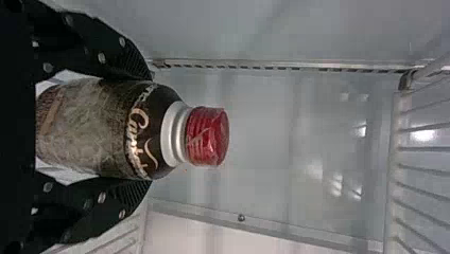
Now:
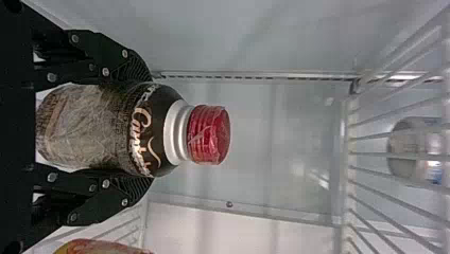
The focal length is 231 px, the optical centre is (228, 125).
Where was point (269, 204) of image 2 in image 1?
[288, 221]
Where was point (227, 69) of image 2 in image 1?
[243, 57]
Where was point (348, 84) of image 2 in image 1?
[398, 77]
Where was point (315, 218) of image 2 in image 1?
[347, 242]
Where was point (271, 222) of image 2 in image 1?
[292, 245]
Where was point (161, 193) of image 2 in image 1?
[162, 199]
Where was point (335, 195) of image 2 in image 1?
[372, 213]
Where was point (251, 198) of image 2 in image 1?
[267, 212]
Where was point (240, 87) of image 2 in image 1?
[258, 79]
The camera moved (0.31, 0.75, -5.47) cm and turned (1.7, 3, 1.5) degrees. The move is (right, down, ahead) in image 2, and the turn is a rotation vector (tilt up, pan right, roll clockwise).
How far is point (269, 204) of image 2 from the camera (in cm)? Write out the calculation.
In image 1: (288, 221)
Lens distortion: small
Corrected for the turn = (288, 221) rotated by (-1.7, -3, -1.5) degrees = (278, 226)
Disparity in y = 226 − 204 = 22 px
Pixels from centre = 226 − 125 = 101 px
Depth = (focal length × move down − pixels from centre × move ahead) / disparity = (231 × 0.75 − 101 × (-5.47)) / 22 = (173.25 − (-552.47)) / 22 = 725.72 / 22 = 33.0 cm
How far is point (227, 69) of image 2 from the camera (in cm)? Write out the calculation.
In image 1: (243, 57)
Lens distortion: small
Corrected for the turn = (243, 57) rotated by (-1.7, -3, -1.5) degrees = (229, 64)
Disparity in y = 64 − 69 = -5 px, too small to triangulate
Estimated depth ≈ 29.9 cm
